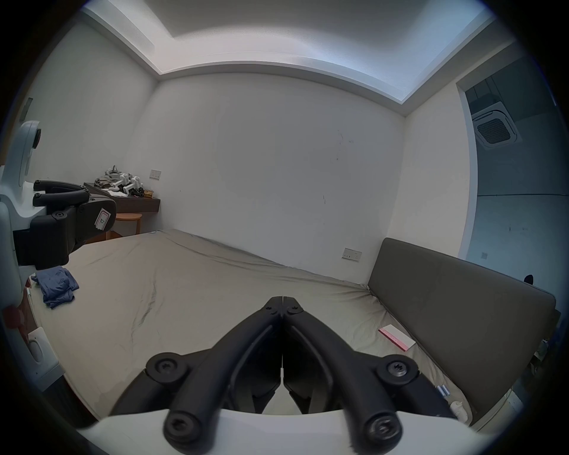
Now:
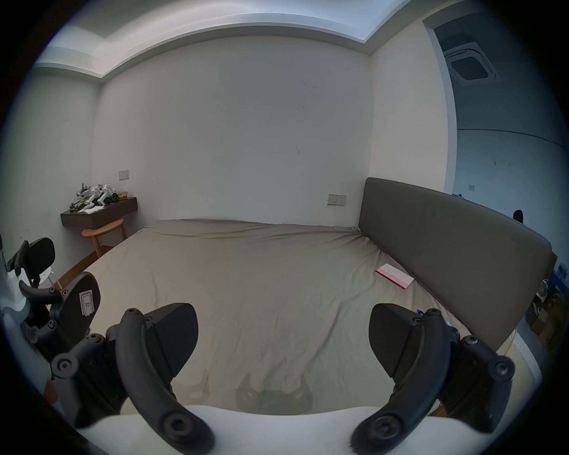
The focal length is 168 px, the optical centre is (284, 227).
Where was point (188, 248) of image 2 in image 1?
[197, 264]
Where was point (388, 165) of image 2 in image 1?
[407, 227]
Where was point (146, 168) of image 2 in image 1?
[178, 176]
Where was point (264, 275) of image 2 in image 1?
hidden
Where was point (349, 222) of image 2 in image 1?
[360, 279]
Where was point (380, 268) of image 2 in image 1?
[383, 328]
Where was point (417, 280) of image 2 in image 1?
[418, 344]
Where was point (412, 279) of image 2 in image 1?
[413, 342]
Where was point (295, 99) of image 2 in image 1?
[331, 151]
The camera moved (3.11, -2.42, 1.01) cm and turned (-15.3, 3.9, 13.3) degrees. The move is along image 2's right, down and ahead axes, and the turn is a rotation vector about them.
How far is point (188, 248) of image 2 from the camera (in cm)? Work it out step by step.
Match in image 1: (197, 264)
Lens distortion: too large to triangulate
Depth: about 94.9 cm
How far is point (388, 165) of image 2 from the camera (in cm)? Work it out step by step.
Match in image 1: (407, 227)
Lens distortion: too large to triangulate
Depth: about 110.2 cm
